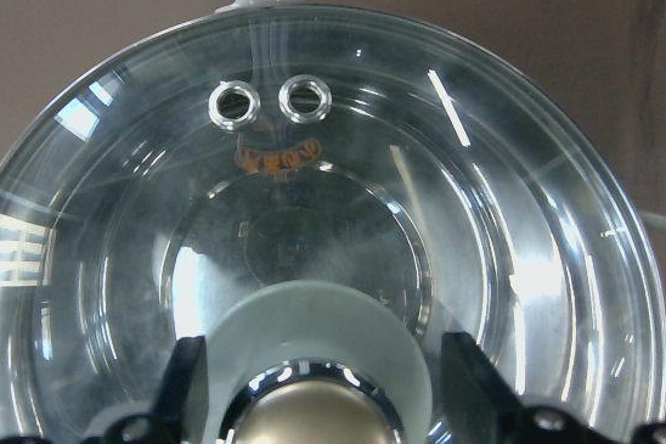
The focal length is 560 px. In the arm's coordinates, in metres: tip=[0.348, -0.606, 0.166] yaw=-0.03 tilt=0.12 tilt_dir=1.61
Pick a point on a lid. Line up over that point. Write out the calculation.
Lid: pixel (216, 106)
Where the gripper would land: (322, 359)
Error right in the picture ≈ -0.036 m
Error up in the picture ≈ 0.078 m
Picture right, in the arm's axes = (cos(yaw), sin(yaw)) = (cos(-0.03), sin(-0.03)) = (1.000, -0.030)
Picture up, in the arm's axes = (-sin(yaw), cos(yaw)) = (0.030, 1.000)
Move = error right × picture right + error up × picture up = -0.036 × (1.000, -0.030) + 0.078 × (0.030, 1.000) = (-0.034, 0.079) m
Target = tip + move = (0.348, -0.606) + (-0.034, 0.079) = (0.314, -0.527) m
Distance to move = √((-0.034)² + 0.079²) = 0.086 m
Lined up before the move (within 0.02 m)? 0.086 ≥ 0.02, so no
